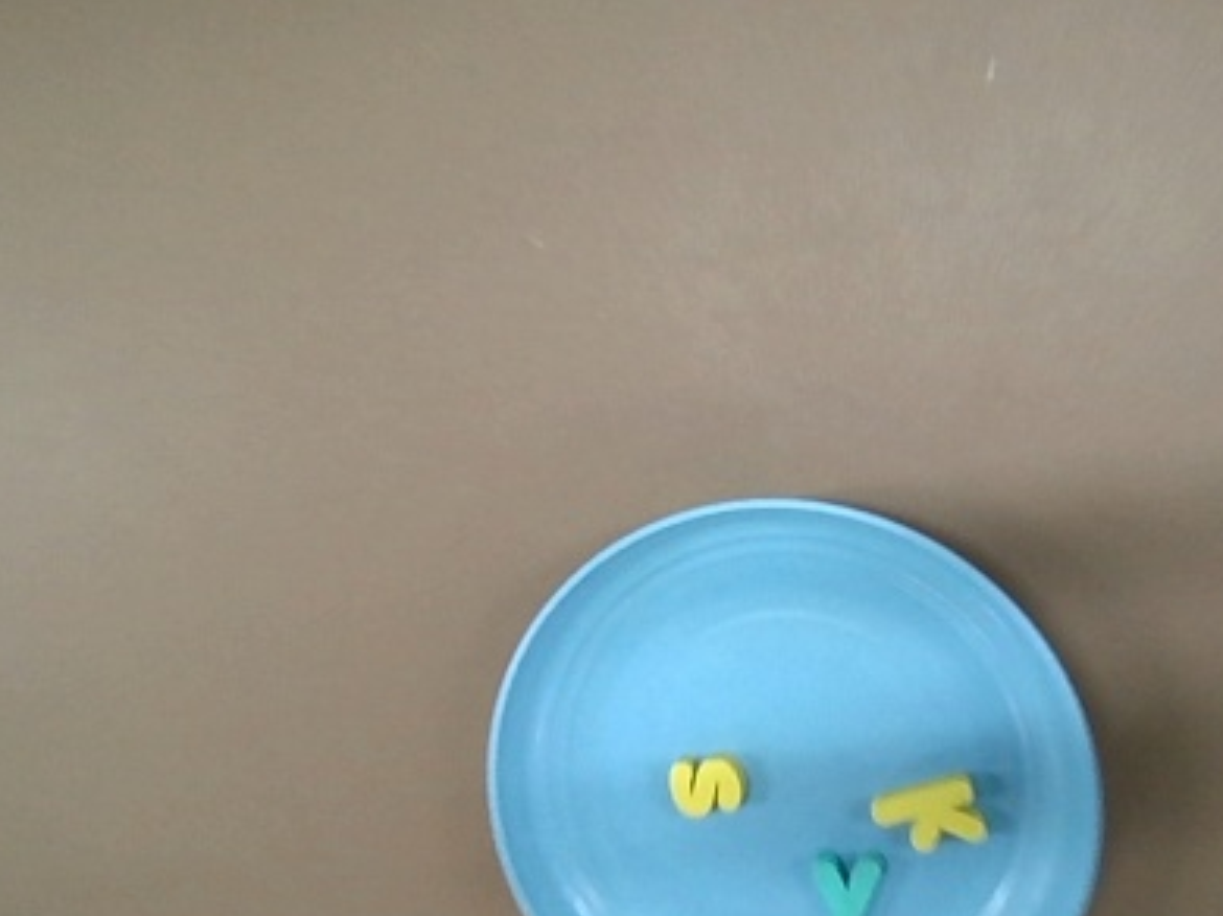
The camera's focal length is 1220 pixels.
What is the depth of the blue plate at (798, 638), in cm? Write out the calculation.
Actual span: about 19.6 cm
Edges: (490, 793), (1099, 793)
Apparent span = 1099 - 490 = 609 px
Distance from the camera = focal length * actual span / apparent span = 1220 * 19.6 / 609 = 39.3 cm
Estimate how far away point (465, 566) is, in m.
0.420
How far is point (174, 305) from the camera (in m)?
0.423
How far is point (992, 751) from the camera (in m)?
0.387
